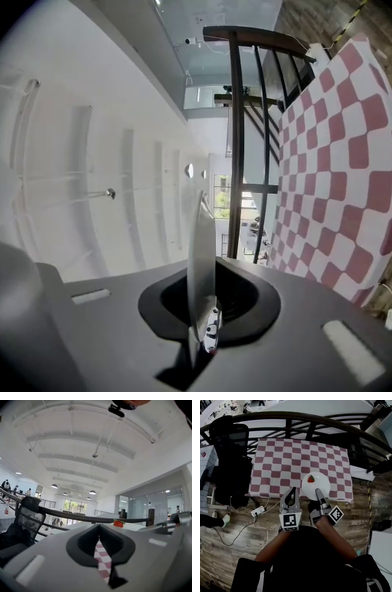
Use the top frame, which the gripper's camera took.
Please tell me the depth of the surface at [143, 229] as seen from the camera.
3.60 m

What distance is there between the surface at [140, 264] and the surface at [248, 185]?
4.26 m

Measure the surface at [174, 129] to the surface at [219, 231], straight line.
5.22 m

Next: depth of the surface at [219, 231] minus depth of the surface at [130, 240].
2.94 m

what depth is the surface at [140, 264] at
3.45 m

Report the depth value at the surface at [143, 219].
3.62 m

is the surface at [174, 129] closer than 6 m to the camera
Yes

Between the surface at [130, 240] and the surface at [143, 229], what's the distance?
0.54 m

